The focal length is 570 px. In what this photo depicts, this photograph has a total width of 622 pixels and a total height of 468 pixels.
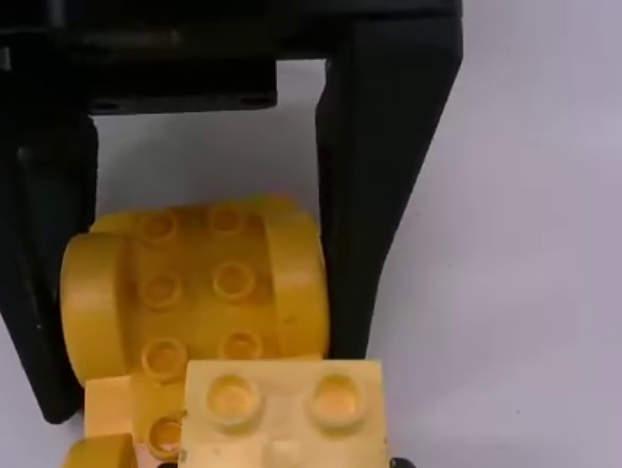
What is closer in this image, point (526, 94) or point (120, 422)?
point (120, 422)

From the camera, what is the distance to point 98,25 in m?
0.09

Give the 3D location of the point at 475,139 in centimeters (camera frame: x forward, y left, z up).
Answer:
(18.1, -5.0, 2.9)

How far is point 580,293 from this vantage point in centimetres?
15.4

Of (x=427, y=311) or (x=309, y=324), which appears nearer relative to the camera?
(x=309, y=324)

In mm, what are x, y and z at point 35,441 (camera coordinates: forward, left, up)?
(128, 65, -49)

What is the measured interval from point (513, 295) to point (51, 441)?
0.399 ft

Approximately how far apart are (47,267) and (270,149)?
84 mm

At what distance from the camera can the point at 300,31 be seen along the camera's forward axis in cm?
10.0

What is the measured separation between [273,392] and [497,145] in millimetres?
122

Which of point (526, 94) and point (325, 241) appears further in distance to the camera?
point (526, 94)

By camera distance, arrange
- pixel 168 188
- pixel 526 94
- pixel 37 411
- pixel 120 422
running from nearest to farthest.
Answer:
pixel 120 422 → pixel 37 411 → pixel 168 188 → pixel 526 94

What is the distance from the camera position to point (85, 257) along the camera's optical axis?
4.47 inches

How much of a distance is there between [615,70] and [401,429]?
14.3 cm

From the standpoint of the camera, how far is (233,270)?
0.400 ft

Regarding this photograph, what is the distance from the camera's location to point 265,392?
0.09 m

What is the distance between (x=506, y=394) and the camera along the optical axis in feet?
0.45

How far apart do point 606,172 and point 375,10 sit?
115 mm

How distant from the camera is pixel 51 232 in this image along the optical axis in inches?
4.48

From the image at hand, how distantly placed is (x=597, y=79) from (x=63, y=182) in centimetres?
17.0

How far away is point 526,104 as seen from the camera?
7.46 inches

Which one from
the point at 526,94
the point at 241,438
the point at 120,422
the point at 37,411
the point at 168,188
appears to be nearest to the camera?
the point at 241,438

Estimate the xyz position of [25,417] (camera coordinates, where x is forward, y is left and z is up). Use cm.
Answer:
(13.1, 6.9, -4.4)
